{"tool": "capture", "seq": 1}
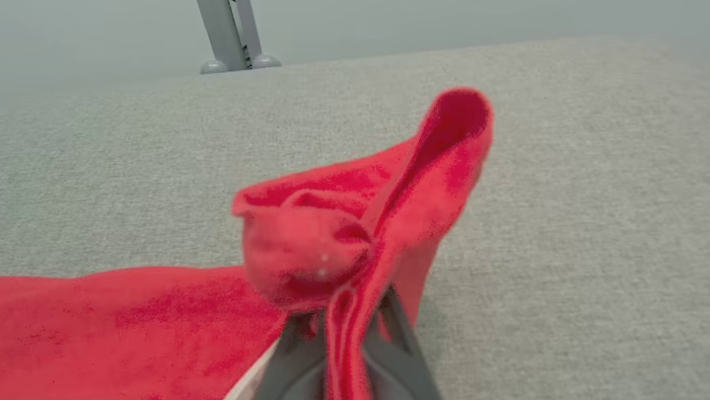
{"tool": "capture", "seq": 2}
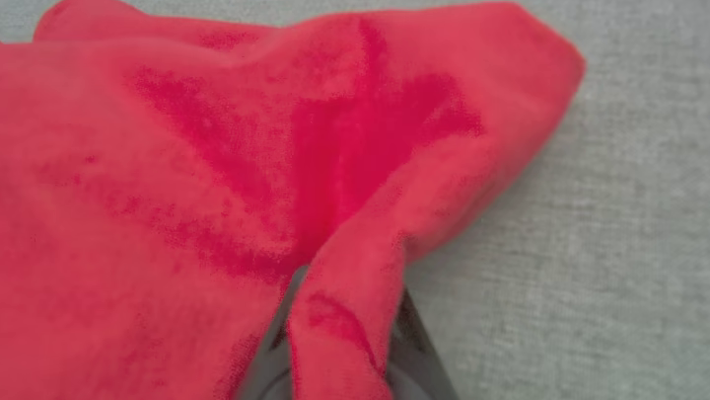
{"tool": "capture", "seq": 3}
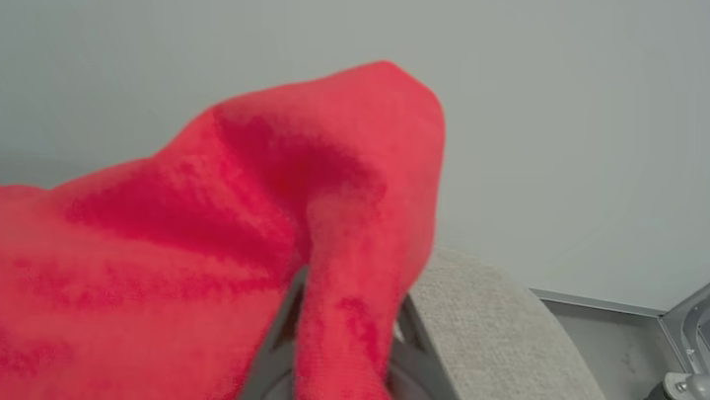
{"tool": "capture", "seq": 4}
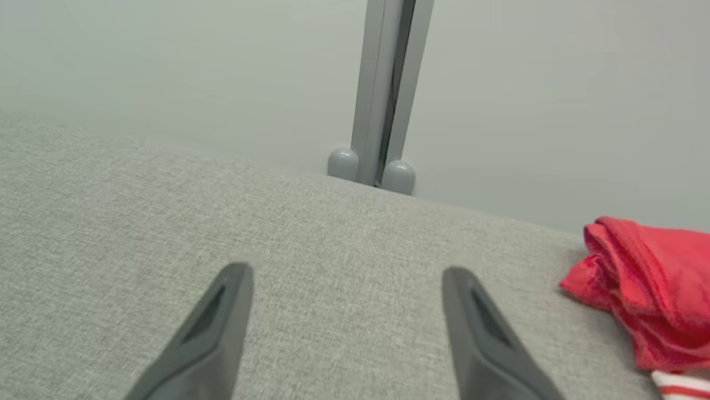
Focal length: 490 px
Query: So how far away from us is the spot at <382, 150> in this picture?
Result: 0.599 meters
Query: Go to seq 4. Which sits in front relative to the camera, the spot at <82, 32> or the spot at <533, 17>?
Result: the spot at <533, 17>
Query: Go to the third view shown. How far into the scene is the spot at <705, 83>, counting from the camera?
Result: 0.464 meters
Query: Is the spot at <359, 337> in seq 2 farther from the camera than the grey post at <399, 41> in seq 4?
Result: no
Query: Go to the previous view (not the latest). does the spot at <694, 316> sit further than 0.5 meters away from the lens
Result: yes
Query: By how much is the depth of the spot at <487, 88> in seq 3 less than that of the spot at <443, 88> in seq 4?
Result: 0.078 meters
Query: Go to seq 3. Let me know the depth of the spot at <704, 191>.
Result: 0.570 meters
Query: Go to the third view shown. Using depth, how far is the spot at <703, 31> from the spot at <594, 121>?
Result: 0.112 meters
